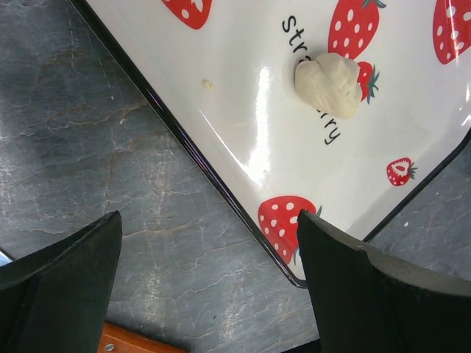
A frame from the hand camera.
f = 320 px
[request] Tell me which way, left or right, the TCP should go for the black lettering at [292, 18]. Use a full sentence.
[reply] Relative to my fingers, the black lettering at [292, 18] is on my right.
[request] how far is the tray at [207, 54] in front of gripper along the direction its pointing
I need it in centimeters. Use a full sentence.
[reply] In the gripper's forward direction, the gap from the tips to the tray at [207, 54] measures 9.7 centimeters.
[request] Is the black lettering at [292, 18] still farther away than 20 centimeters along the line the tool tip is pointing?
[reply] No
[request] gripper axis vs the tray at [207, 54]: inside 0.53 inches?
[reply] No
